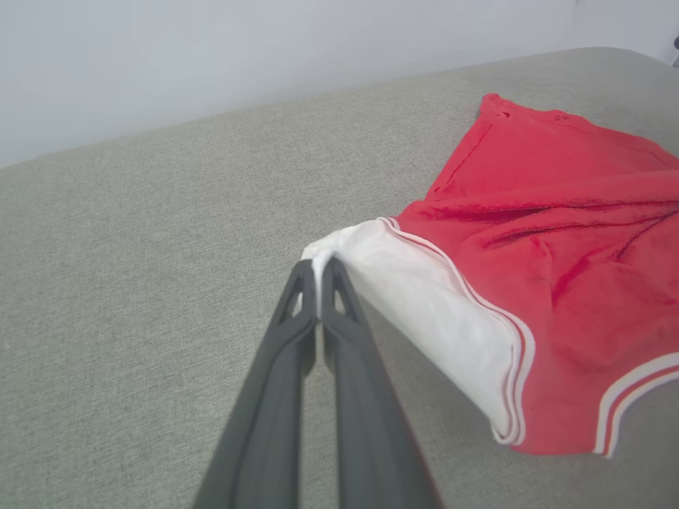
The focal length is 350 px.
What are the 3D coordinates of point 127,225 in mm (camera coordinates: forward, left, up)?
(296, 183, 25)

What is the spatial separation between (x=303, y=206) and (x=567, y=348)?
0.217 meters

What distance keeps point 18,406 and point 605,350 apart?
367 mm

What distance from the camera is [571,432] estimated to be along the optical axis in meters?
0.195

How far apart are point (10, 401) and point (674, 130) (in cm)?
64.8

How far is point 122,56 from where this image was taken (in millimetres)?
472

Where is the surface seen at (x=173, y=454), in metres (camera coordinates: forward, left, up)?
(0.195, 0.093, -0.113)

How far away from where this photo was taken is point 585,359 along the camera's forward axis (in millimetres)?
210

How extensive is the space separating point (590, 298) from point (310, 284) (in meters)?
0.229

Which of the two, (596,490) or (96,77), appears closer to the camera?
(596,490)

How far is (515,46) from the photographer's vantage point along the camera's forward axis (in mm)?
699

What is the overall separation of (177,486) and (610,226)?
34.2cm

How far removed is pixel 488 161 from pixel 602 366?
20.0 centimetres

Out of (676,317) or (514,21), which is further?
(514,21)

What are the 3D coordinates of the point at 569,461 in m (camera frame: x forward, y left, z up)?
(0.195, -0.130, -0.117)

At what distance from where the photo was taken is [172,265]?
267 mm

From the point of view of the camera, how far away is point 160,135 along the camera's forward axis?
40.2 centimetres

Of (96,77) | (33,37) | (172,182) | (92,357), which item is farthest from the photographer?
(96,77)

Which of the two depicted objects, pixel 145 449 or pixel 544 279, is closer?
pixel 145 449

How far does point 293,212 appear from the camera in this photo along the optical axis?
298mm

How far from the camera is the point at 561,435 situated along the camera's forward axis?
0.638 feet

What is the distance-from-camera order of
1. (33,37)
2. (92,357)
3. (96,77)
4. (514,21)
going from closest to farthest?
(92,357) → (33,37) → (96,77) → (514,21)

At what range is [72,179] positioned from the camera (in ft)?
1.144
